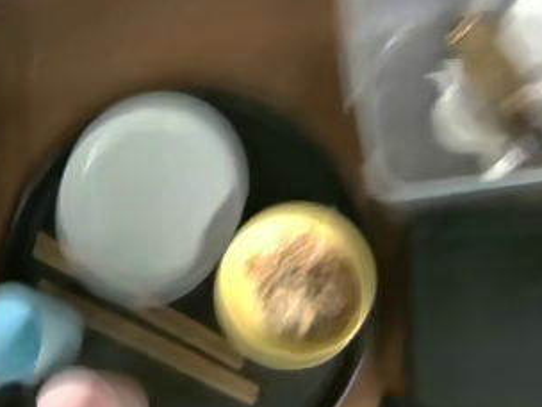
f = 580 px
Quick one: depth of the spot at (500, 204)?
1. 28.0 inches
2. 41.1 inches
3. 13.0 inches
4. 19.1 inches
4. 19.1 inches
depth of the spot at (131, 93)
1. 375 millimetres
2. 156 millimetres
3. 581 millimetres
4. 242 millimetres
3. 581 millimetres
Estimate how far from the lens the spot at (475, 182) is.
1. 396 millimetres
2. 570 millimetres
1. 396 millimetres
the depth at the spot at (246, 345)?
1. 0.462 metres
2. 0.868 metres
1. 0.462 metres
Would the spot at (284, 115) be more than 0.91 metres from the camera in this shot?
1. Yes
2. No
2. No
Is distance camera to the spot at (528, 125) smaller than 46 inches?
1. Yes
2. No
1. Yes
